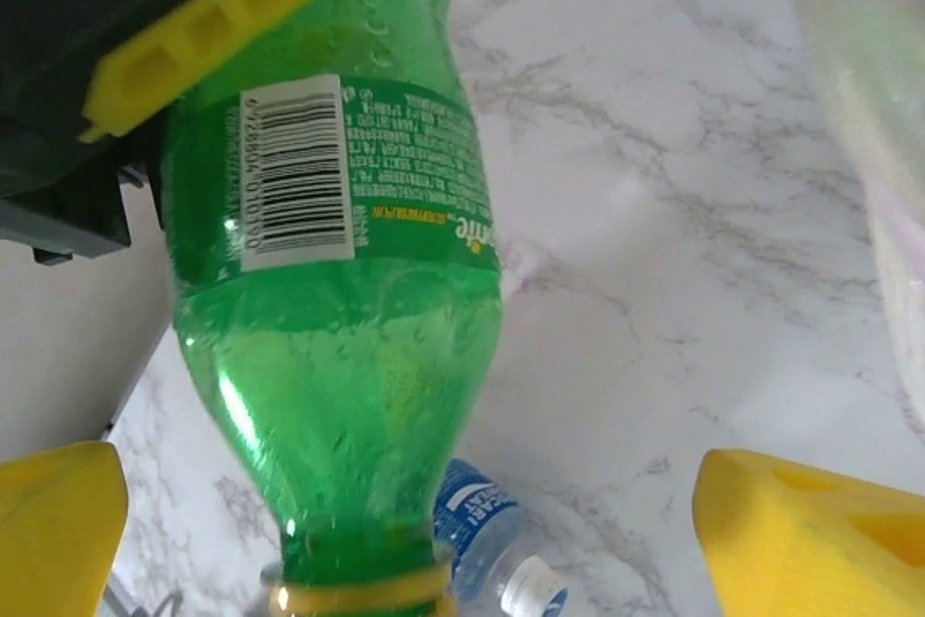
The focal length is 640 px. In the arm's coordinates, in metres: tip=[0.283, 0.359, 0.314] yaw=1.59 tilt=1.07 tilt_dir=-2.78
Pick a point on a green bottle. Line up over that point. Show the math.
Green bottle: pixel (334, 310)
Spot straight below the gripper: (410, 479)
Error right in the picture ≈ 0.000 m
Error up in the picture ≈ 0.019 m
Picture right, in the arm's axes = (cos(yaw), sin(yaw)) = (cos(1.59), sin(1.59)) = (-0.019, 1.000)
Picture up, in the arm's axes = (-sin(yaw), cos(yaw)) = (-1.000, -0.019)
Move = error right × picture right + error up × picture up = 0.000 × (-0.019, 1.000) + 0.019 × (-1.000, -0.019) = (-0.019, 0.000) m
New position = tip + move = (0.283, 0.359) + (-0.019, 0.000) = (0.264, 0.359) m
Distance to move = √((-0.019)² + 0.000²) = 0.019 m
Lined up before the move (within 0.02 m)? 0.019 < 0.02, so yes
